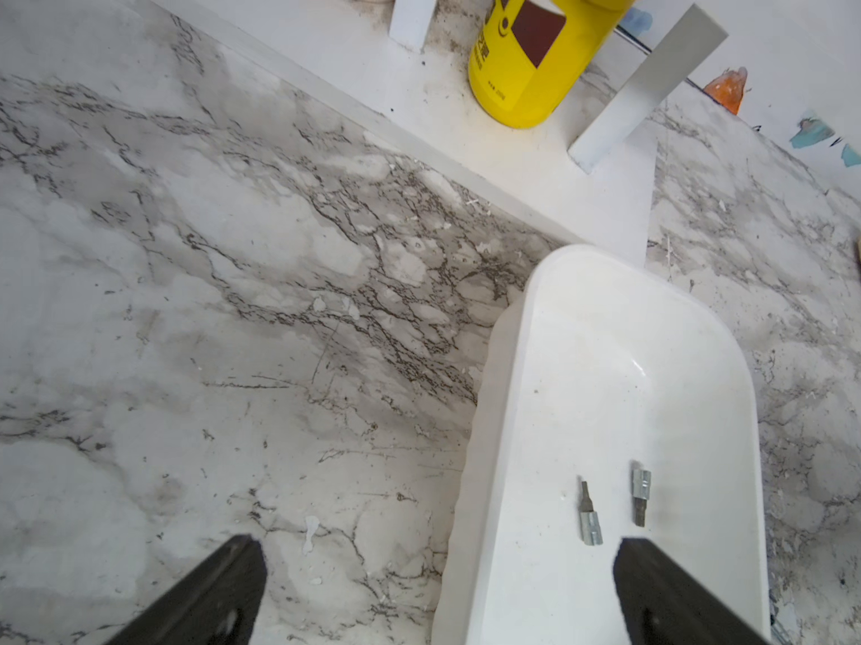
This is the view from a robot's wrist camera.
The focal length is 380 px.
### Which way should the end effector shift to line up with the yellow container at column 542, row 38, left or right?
right

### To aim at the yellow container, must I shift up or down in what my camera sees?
up

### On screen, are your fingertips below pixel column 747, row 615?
no

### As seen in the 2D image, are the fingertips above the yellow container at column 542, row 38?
no

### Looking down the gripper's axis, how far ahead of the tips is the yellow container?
8.3 in

